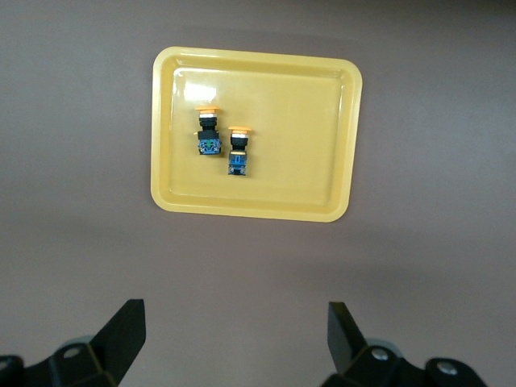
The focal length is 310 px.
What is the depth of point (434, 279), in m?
0.57
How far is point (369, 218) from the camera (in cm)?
55.7
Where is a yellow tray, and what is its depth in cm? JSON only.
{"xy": [298, 102], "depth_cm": 52.6}
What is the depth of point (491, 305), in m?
0.58
